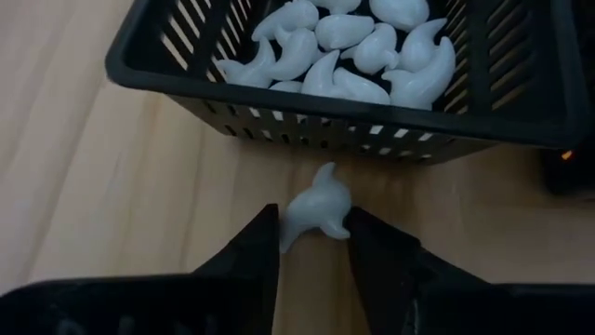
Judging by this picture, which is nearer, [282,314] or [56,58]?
[282,314]

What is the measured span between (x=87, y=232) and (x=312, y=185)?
0.271 feet

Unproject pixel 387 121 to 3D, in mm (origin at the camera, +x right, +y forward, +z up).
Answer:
(19, 66, 11)

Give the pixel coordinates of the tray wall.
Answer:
[372, 126]

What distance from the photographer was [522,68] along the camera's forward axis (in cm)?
7.8

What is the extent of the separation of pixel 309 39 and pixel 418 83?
43 mm

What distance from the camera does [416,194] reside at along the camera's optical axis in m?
0.102

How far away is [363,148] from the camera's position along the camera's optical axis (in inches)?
3.83

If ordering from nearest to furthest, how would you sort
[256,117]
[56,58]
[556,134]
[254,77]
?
[556,134]
[256,117]
[254,77]
[56,58]

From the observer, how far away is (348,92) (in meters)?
0.104

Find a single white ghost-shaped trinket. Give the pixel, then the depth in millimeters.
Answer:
[316, 207], 96 millimeters

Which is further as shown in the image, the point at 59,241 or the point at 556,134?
the point at 59,241

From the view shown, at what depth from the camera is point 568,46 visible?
0.069m

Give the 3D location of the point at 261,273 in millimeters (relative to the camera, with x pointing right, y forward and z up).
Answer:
(-8, 61, -21)

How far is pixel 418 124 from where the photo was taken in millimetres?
66

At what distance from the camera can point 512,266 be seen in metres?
0.095

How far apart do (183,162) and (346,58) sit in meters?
0.074

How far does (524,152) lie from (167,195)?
128 mm

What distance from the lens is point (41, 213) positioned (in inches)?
4.35
